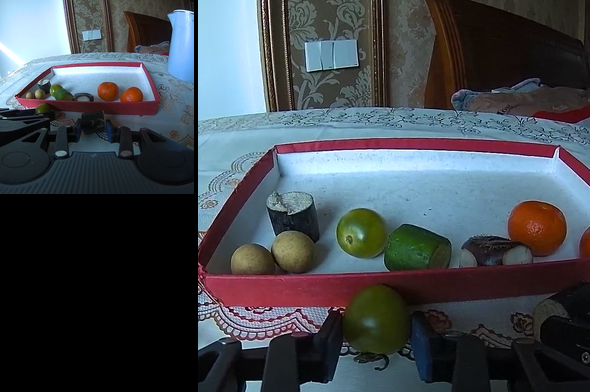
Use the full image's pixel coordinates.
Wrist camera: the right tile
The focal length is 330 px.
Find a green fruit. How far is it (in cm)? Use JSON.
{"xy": [376, 319], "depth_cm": 14.2}
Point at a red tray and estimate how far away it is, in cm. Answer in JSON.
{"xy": [424, 288], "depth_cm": 17.3}
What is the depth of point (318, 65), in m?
0.841
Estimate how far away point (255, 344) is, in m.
0.164
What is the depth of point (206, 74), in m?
0.710
